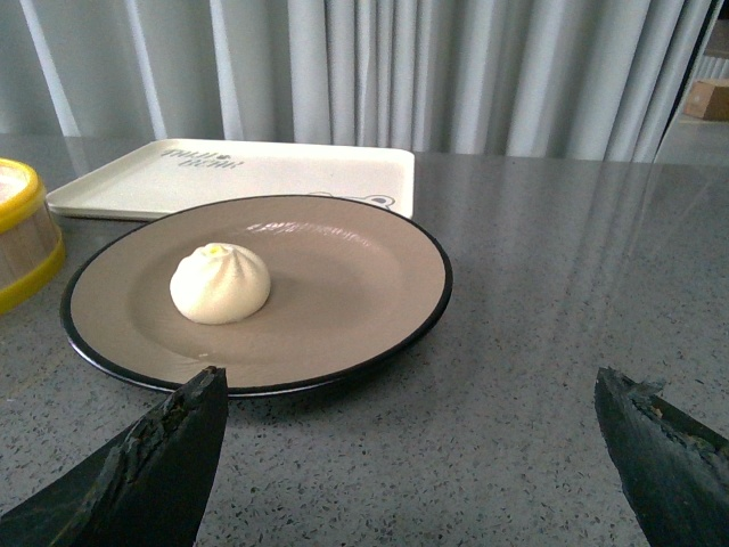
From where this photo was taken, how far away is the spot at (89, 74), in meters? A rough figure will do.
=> 0.71 m.
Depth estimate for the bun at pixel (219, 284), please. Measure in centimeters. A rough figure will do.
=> 25 cm.
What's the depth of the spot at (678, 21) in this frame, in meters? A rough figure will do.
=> 0.57 m.
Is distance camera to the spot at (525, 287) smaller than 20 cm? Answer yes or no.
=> No.
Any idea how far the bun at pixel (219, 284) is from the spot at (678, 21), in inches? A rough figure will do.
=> 26 in.
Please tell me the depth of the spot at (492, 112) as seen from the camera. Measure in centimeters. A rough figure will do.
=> 68 cm.
